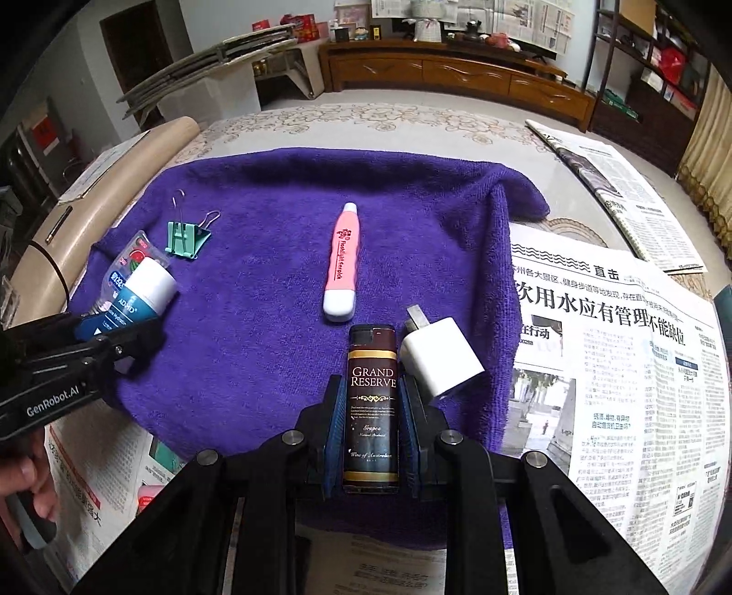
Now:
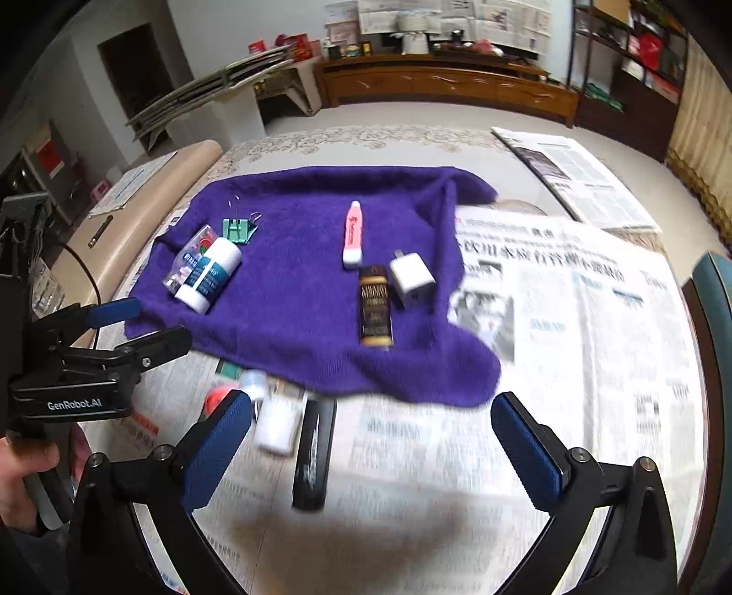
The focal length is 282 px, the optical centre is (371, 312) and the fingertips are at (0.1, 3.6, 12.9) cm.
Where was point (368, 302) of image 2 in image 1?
[362, 397]
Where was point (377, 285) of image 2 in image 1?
[379, 365]
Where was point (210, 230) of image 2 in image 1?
[144, 239]
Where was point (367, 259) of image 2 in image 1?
[363, 307]
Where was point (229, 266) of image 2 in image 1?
[160, 299]
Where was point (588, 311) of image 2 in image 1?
[654, 394]
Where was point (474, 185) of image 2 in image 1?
[525, 193]
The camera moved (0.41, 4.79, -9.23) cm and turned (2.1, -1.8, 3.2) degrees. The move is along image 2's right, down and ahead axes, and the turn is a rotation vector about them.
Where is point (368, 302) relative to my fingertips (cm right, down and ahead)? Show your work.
In image 1: (362, 397)
Lens distortion: small
Corrected for the turn = (362, 397) rotated by (-2.1, 1.8, -3.2) degrees = (376, 409)
Shift in y = 409 - 302 = 107 px
Pixels from centre = 409 - 312 = 97 px
Depth = (focal length · move down - pixels from centre · move ahead) / shift = (282 · 4.79 - 97 · (-9.23)) / 107 = (1350.78 - (-895.31)) / 107 = 2246.09 / 107 = 21.0 cm
Right of the camera = (x - centre x) · depth / focal length = (368 - 371) · 21.0 / 282 = -0.2 cm
Down from the camera = (y - centre y) · depth / focal length = (302 - 312) · 21.0 / 282 = -0.7 cm
From the fingertips = (right, down, depth) - fingertips = (-0.2, -0.7, 21.0) - (0.1, 3.6, 12.9) = (-0.3, -4.3, 8.1) cm
Is that point where the fingertips would close? no
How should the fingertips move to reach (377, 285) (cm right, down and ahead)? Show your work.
In image 1: (379, 365)
Lens distortion: small
Corrected for the turn = (379, 365) rotated by (-2.1, 1.8, -3.2) degrees = (391, 375)
Shift in y = 375 - 285 = 90 px
Pixels from centre = 375 - 312 = 63 px
Depth = (focal length · move down - pixels from centre · move ahead) / shift = (282 · 4.79 - 63 · (-9.23)) / 90 = (1350.78 - (-581.49)) / 90 = 1932.27 / 90 = 21.5 cm
Right of the camera = (x - centre x) · depth / focal length = (377 - 371) · 21.5 / 282 = 0.5 cm
Down from the camera = (y - centre y) · depth / focal length = (285 - 312) · 21.5 / 282 = -2.1 cm
From the fingertips = (right, down, depth) - fingertips = (0.5, -2.1, 21.5) - (0.1, 3.6, 12.9) = (0.4, -5.7, 8.6) cm
Is that point where the fingertips would close? no
